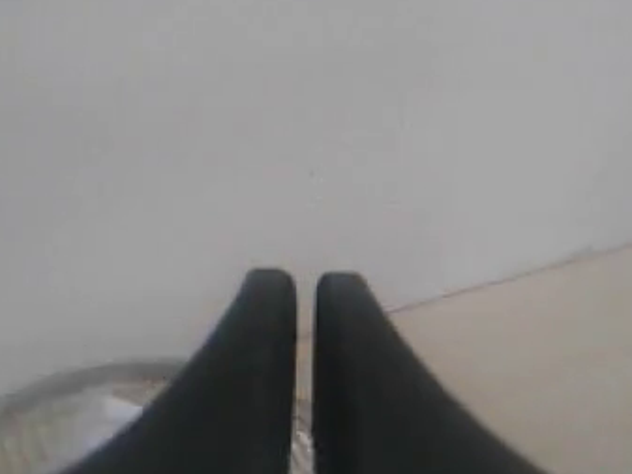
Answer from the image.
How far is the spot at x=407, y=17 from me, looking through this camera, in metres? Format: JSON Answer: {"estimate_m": 0.32}
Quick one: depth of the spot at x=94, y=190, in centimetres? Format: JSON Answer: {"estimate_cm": 33}
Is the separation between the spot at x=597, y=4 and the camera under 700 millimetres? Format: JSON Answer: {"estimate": true}
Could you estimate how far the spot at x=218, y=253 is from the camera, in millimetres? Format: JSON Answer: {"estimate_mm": 383}
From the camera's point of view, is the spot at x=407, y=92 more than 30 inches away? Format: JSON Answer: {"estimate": false}
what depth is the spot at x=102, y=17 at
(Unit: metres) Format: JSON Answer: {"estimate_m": 0.27}
